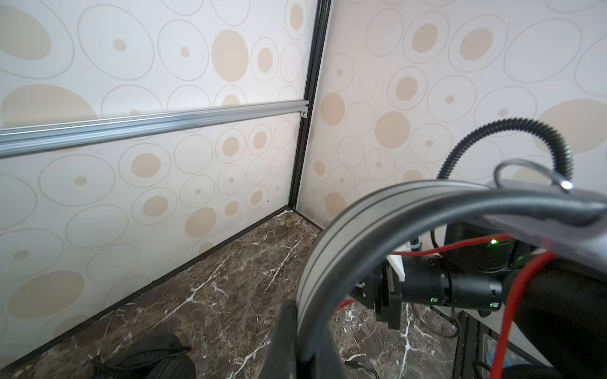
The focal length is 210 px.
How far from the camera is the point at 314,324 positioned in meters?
0.063

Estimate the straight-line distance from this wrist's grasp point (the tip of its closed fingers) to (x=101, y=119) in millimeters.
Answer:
491

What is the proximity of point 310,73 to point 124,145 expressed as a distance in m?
0.583

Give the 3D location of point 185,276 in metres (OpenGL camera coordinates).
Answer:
(-0.341, -0.242, -0.628)

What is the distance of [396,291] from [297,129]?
0.696 metres

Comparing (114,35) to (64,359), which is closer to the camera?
(114,35)

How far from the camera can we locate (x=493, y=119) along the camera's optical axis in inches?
19.66

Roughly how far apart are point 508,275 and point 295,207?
844 millimetres

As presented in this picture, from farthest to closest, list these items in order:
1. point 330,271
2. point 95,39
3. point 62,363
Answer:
point 62,363 > point 95,39 > point 330,271

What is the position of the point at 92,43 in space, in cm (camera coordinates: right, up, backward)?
(-33.8, 22.3, -34.5)

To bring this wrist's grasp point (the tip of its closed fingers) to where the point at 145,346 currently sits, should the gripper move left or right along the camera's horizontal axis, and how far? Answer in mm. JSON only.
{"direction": "left", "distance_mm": 293}

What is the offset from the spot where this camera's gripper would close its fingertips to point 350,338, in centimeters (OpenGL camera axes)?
(13.1, -31.8, -46.7)

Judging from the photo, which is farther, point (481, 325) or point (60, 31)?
point (481, 325)

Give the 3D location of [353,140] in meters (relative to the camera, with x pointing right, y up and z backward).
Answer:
(0.186, 0.161, -0.745)

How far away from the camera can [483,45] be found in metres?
0.475

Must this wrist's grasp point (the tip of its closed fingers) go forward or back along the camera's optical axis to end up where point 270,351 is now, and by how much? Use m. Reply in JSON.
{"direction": "back", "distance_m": 0.029}

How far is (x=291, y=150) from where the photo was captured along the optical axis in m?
0.874

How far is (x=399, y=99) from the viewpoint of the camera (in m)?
0.615

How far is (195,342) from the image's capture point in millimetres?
502

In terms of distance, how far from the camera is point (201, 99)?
20.29 inches

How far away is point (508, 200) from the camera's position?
60mm

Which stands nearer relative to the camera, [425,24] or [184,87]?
[184,87]

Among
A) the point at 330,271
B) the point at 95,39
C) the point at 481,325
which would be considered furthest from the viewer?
the point at 481,325

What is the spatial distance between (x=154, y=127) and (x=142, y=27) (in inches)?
6.38

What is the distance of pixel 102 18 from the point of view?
341 mm

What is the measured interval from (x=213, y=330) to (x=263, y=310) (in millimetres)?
130

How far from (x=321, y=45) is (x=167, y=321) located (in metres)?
0.869
